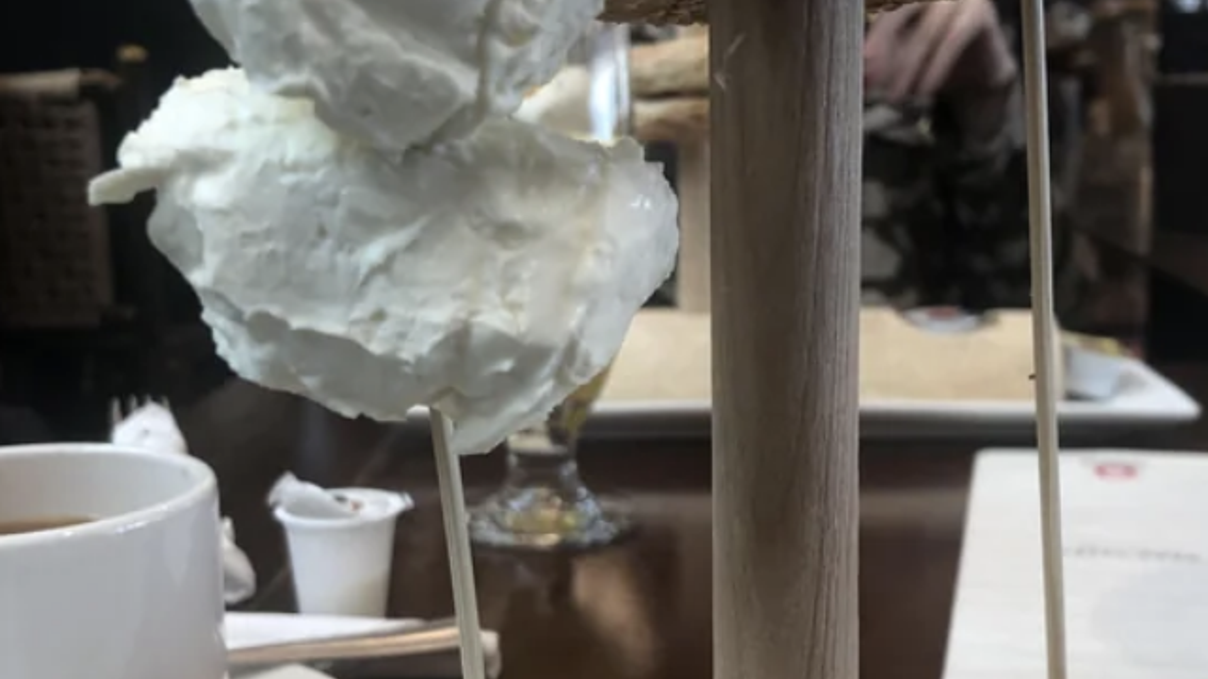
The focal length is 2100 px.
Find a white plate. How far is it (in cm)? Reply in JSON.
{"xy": [886, 381], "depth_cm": 73.8}
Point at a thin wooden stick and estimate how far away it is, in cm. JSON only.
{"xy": [1044, 351], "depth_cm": 33.0}
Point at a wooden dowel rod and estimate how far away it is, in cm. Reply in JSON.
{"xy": [790, 387], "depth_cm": 30.5}
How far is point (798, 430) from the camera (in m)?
0.31
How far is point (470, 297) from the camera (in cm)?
25.5
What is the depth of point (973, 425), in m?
0.72
